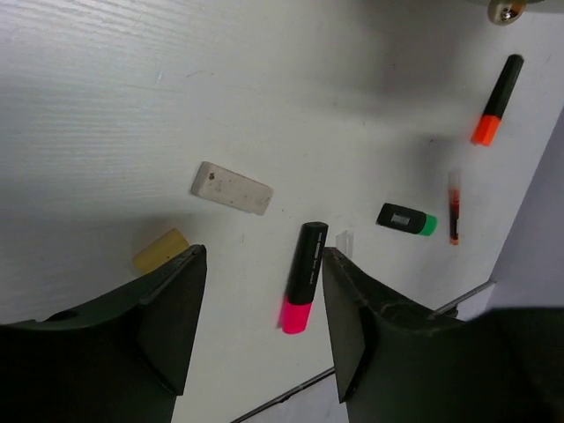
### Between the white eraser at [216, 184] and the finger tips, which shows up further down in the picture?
In the picture, the finger tips appear further down.

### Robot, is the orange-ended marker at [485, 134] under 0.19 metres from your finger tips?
No.

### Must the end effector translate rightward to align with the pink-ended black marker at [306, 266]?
Yes.

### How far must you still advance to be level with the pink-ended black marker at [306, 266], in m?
Still 0.07 metres.

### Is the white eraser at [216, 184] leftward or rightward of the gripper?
My answer: left.

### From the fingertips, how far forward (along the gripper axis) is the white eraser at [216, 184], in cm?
The white eraser at [216, 184]: 6 centimetres.

